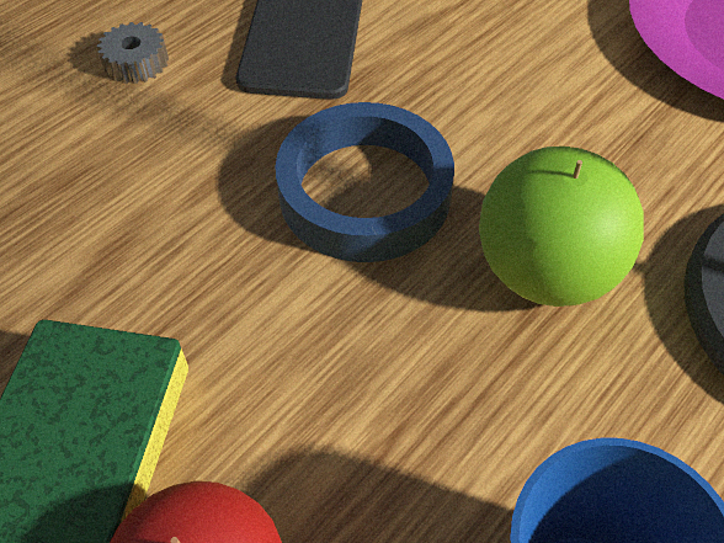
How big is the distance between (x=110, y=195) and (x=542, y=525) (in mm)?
298

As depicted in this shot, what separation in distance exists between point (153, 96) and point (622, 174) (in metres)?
0.294

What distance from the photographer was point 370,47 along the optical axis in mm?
545

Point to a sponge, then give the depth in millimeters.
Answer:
(67, 446), 356 millimeters

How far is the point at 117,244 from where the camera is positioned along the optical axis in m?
0.452

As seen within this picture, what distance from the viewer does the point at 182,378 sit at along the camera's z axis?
0.398 meters

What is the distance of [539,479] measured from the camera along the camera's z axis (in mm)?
295

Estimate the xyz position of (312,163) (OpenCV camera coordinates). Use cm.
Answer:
(-2.9, -6.4, 48.2)

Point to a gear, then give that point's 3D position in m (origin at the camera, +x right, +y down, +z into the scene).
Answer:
(133, 52), at (-0.144, -0.138, 0.519)

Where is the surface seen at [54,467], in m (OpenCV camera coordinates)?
(-0.129, 0.083, 0.351)

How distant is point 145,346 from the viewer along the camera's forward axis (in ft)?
1.259

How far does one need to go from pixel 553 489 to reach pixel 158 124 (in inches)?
12.83

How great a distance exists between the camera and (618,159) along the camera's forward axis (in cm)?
48.6

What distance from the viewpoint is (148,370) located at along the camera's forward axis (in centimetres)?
37.7

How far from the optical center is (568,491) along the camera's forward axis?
0.321 metres
